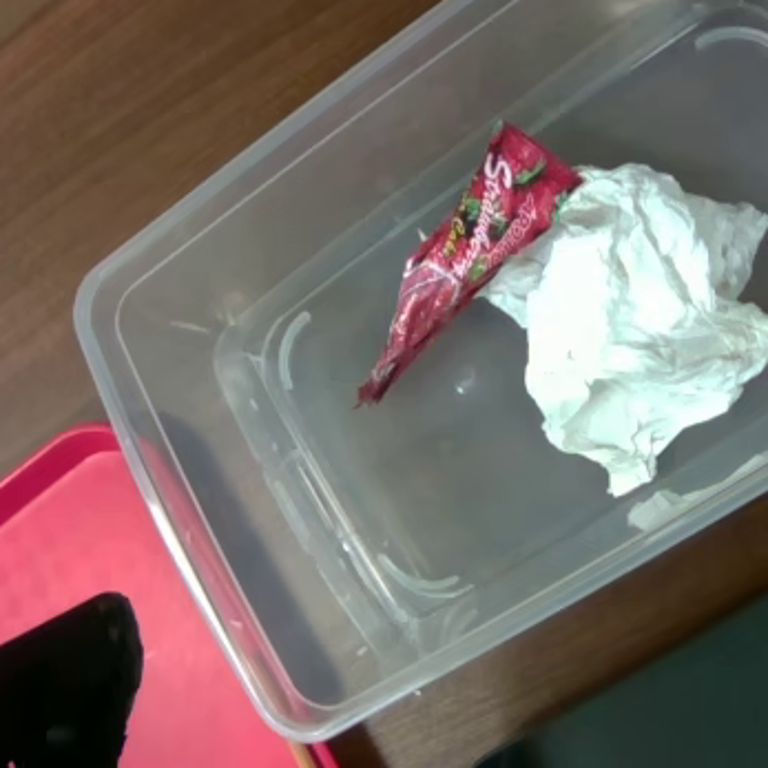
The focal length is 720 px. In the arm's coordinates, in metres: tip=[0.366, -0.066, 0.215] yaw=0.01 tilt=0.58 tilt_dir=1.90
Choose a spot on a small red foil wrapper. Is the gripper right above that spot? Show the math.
Small red foil wrapper: pixel (525, 180)
Spot straight below the gripper: (589, 509)
Offset right in the image ≈ -0.022 m
Offset up in the image ≈ 0.135 m
Image right, in the arm's axes = (cos(yaw), sin(yaw)) = (cos(0.01), sin(0.01)) = (1.000, 0.010)
Image up, in the arm's axes = (-sin(yaw), cos(yaw)) = (-0.010, 1.000)
Move = offset right * image right + offset up * image up = -0.022 * (1.000, 0.010) + 0.135 * (-0.010, 1.000) = (-0.023, 0.135) m
Target = tip + move = (0.366, -0.066) + (-0.023, 0.135) = (0.343, 0.069) m
Length of the move = sqrt((-0.023)^2 + 0.135^2) = 0.137 m
Lined up (within 0.02 m)? 0.137 >= 0.02, so no
